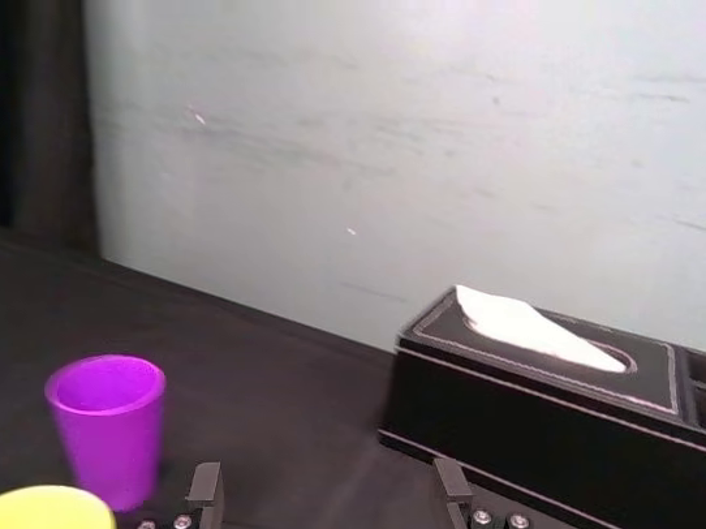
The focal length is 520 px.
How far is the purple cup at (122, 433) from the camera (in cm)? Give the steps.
Actual size ≈ 5.9 cm
Endpoints: (59, 430), (162, 435)
Apparent size = √((162 - 59)² + (435 - 430)²) = 103 px
Distance = focal length · actual size / apparent size = 520 · 5.9 / 103 = 29.8 cm
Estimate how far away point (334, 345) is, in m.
0.541
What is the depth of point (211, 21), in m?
0.827
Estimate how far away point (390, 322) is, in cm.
82.1
